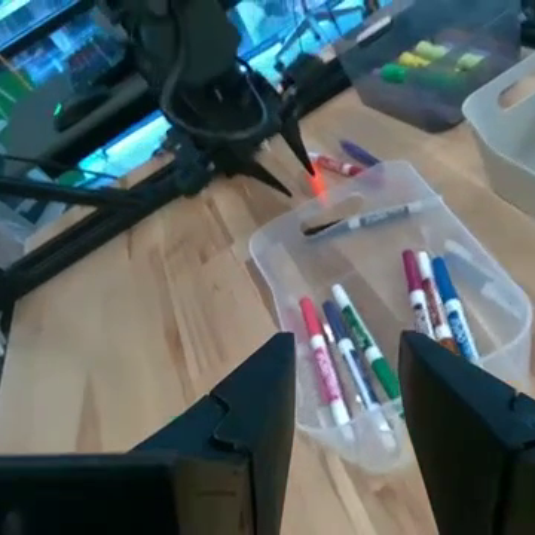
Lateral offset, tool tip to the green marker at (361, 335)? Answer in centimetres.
3.0 centimeters to the right.
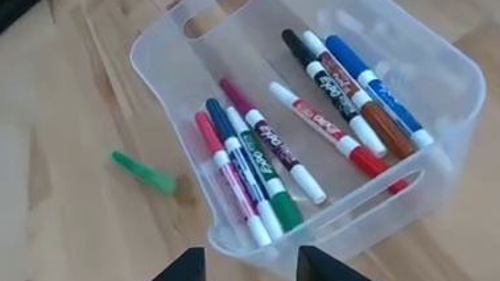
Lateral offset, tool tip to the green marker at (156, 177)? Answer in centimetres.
5.8 centimeters to the left.
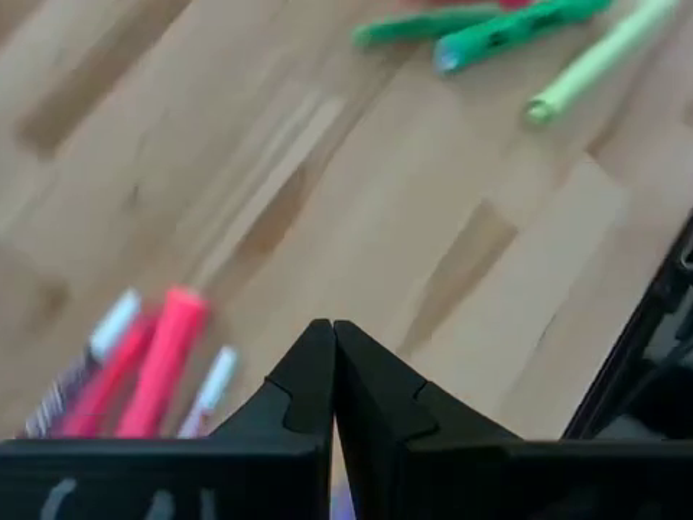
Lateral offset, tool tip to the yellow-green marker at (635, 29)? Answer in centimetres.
19.1 centimeters to the right.
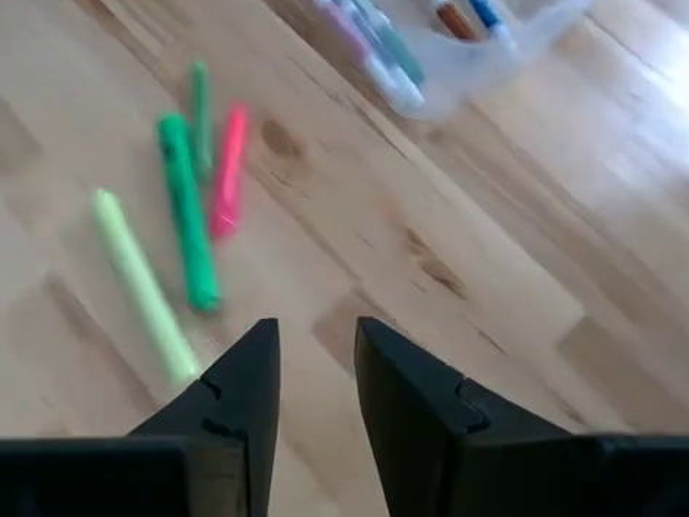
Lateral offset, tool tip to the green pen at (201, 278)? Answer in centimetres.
5.2 centimeters to the left.
